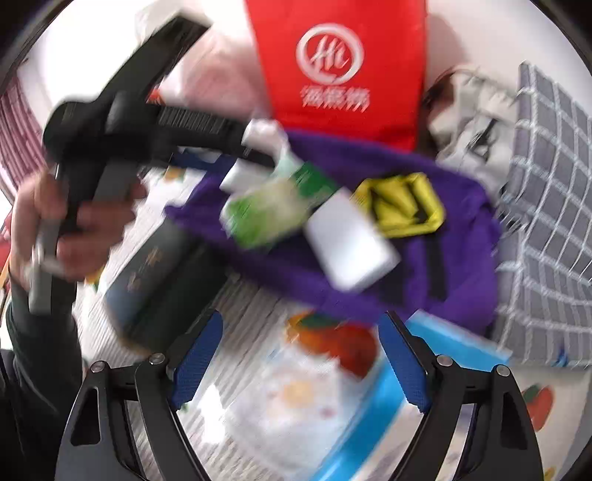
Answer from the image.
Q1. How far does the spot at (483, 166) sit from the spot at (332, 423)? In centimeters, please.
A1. Roughly 31.7 centimeters

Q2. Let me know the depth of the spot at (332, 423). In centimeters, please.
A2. Roughly 13.6 centimeters

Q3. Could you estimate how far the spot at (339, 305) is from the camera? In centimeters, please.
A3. Roughly 16.3 centimeters

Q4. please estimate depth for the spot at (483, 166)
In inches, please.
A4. Roughly 7.9 inches

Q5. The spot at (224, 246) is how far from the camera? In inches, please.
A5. Roughly 8.0 inches

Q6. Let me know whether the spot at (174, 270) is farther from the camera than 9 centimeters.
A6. Yes

